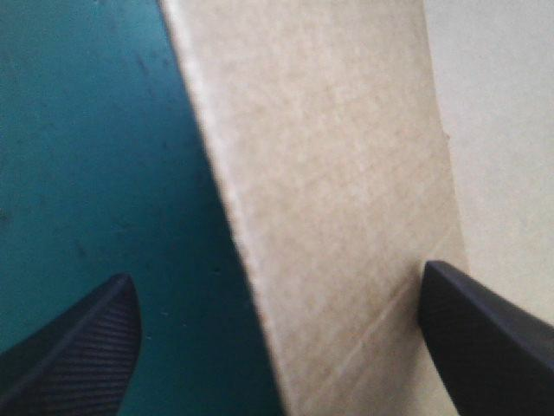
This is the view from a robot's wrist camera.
Along the camera's viewing axis, the spot at (124, 348) is 10.8 cm out.
Along the camera's viewing axis, the spot at (423, 229) is 13.0 cm out.
Of the two, the spot at (304, 180) and the spot at (434, 294), the one nearest the camera is the spot at (304, 180).
Judging by eye, the spot at (351, 132) is 10.1 cm from the camera.
From the viewpoint, the spot at (82, 56) is farther than the spot at (380, 382) by approximately 5.8 cm.
The distance separating the spot at (351, 132) and the spot at (124, 348) is roughly 7.7 cm.
